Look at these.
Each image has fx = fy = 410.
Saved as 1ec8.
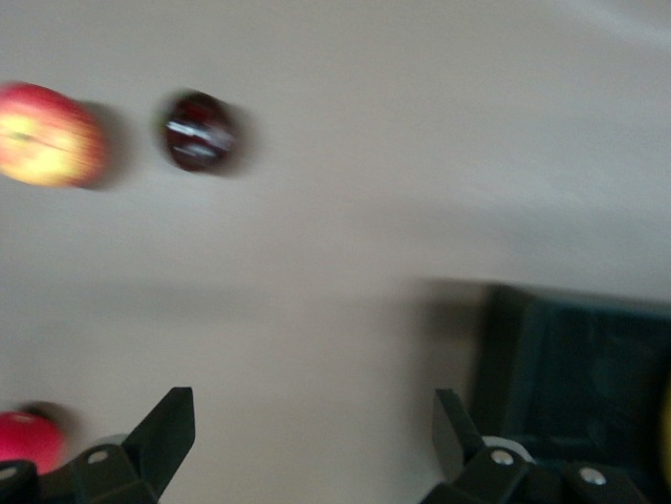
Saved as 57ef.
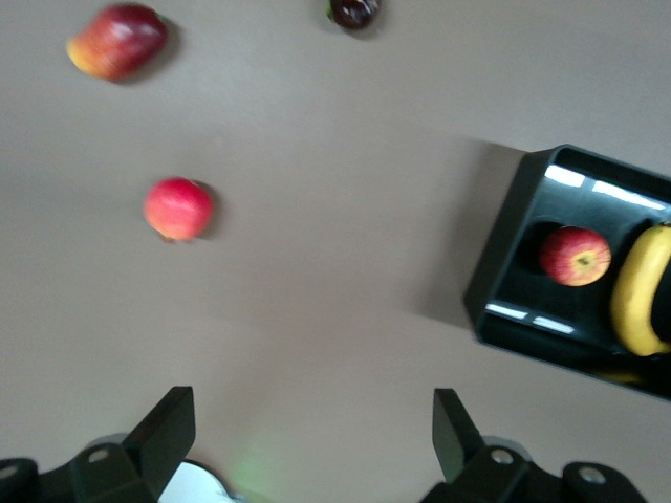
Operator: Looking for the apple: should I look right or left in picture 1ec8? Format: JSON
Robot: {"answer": "left"}
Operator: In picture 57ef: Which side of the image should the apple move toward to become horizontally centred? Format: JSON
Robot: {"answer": "left"}
